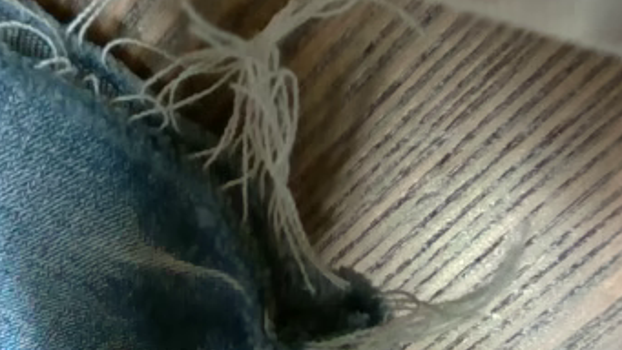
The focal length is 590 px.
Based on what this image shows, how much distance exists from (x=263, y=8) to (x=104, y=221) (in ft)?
0.126

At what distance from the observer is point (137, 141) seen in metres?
0.082

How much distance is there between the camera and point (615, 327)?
0.105m

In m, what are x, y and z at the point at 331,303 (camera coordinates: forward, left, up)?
(0.093, -0.003, -0.020)

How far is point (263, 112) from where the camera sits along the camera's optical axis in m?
0.084

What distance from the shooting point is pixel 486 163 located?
0.304 ft

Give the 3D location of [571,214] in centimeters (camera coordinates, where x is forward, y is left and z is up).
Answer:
(9.7, -4.0, -0.6)

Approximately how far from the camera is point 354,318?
95 mm

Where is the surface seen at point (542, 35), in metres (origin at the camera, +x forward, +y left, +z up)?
(0.087, -0.032, 0.019)

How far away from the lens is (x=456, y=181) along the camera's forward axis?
0.093m

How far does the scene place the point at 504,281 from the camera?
100 mm

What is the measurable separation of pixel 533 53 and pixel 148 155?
0.056 metres

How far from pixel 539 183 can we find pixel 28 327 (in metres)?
0.084

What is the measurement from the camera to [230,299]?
9.0 cm

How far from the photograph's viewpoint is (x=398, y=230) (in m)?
0.095

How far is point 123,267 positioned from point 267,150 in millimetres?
29
